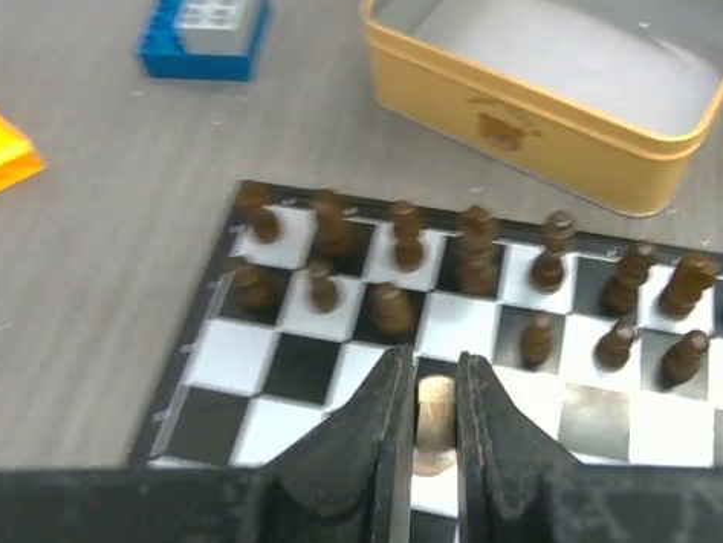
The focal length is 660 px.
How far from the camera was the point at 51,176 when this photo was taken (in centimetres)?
38.2

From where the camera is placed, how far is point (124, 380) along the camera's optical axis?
0.316m

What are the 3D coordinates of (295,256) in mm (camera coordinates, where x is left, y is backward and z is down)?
(30, -319, -7)

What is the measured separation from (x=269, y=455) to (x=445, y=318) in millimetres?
94

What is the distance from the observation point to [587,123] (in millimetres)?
296

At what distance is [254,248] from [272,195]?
32mm

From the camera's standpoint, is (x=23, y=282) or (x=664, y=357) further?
(x=23, y=282)

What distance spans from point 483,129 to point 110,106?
21.8 centimetres

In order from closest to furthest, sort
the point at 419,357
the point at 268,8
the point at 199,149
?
the point at 419,357, the point at 199,149, the point at 268,8

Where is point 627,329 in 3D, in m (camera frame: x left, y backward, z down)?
(-0.106, -0.252, 0.023)

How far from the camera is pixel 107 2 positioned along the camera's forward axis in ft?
1.483

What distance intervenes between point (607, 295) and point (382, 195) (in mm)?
129

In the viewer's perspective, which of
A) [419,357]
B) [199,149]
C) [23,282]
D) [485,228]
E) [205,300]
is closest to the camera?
[485,228]

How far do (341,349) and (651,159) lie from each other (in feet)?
0.537

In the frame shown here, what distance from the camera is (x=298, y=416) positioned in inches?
10.99

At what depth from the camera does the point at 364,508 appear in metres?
0.062

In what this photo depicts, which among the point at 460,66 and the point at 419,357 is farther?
the point at 460,66

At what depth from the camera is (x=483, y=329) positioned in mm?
289

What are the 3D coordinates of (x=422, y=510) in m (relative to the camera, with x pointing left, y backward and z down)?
(-0.024, -0.254, 0.093)

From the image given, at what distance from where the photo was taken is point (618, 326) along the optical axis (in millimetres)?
254

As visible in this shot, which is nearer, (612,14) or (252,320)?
(252,320)

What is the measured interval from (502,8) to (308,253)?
214 millimetres

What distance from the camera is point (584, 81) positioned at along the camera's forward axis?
372 millimetres
